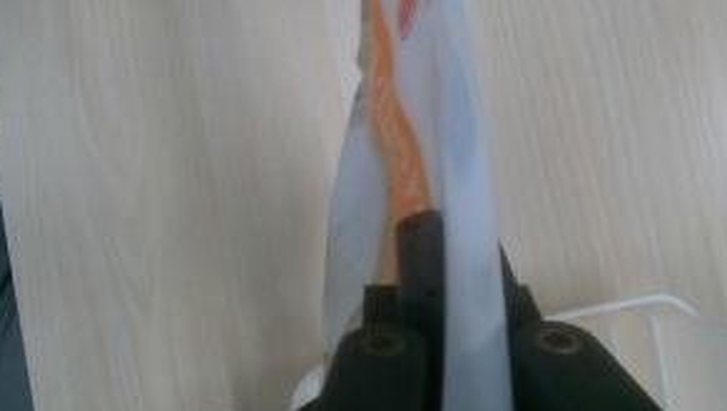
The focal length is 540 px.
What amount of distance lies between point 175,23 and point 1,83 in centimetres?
9.7

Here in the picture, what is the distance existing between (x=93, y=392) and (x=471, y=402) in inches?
11.00

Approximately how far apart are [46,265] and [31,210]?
0.100ft

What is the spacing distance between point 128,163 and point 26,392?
17.4 cm

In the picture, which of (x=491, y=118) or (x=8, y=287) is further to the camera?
(x=8, y=287)

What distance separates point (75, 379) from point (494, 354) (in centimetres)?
28.4

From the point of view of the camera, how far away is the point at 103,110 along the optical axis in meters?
0.306

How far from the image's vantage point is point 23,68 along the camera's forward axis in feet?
0.993

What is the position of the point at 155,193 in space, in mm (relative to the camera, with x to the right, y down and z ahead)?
(-114, -7, 304)

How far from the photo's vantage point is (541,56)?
34.2 cm

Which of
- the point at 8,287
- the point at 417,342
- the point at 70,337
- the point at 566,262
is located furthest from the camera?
the point at 8,287

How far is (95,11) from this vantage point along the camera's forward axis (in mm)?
311

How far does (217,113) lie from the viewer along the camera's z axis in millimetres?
314

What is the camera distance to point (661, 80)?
0.351 meters

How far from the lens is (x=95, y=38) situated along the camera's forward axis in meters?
0.309

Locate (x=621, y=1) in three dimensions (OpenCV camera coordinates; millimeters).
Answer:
(172, -136, 354)

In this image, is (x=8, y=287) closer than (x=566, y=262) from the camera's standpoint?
No

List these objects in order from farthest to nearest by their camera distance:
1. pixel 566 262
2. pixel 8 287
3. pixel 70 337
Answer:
pixel 8 287 > pixel 566 262 > pixel 70 337

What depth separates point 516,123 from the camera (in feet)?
1.098

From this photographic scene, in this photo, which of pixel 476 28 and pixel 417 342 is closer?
pixel 417 342

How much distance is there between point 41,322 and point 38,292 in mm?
16

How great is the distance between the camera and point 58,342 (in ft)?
0.948

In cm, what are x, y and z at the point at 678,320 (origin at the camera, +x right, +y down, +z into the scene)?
(16.3, 5.9, 26.9)
